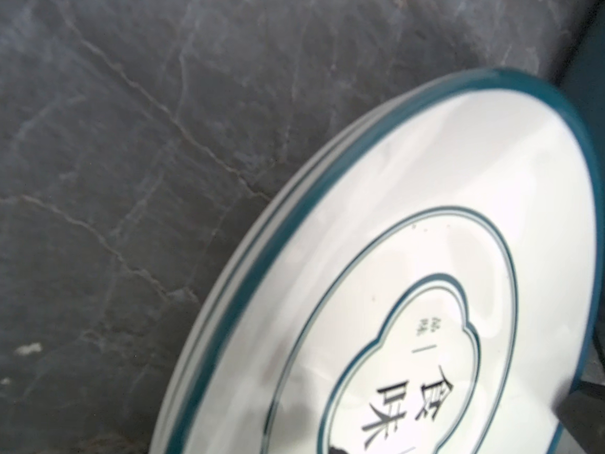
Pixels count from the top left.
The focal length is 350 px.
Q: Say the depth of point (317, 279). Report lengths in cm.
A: 8.7 cm
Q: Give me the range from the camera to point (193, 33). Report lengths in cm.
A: 7.8 cm
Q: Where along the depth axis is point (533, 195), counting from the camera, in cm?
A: 13.5 cm
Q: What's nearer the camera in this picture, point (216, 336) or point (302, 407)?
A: point (216, 336)
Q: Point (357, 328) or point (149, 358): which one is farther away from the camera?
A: point (357, 328)
